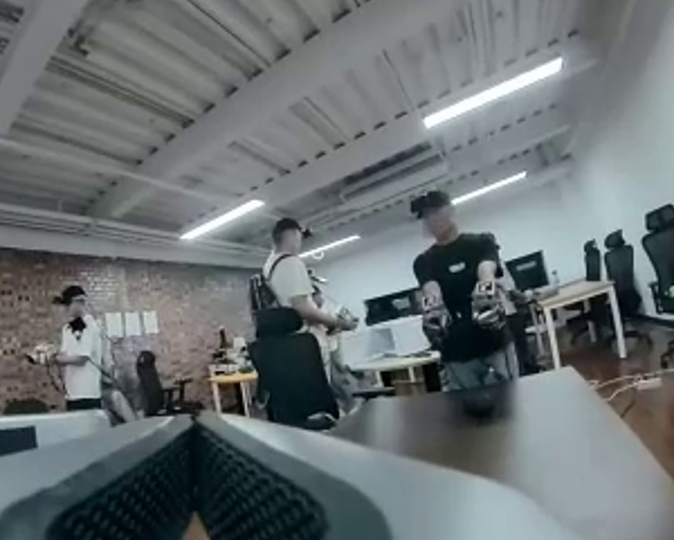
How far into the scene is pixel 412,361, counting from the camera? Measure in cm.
235.3 cm
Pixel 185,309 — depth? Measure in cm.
457.2 cm
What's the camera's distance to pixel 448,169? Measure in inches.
179.3 in
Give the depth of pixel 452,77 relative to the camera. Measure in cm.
318.5 cm
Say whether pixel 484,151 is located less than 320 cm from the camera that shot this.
no
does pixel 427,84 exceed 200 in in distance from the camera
no
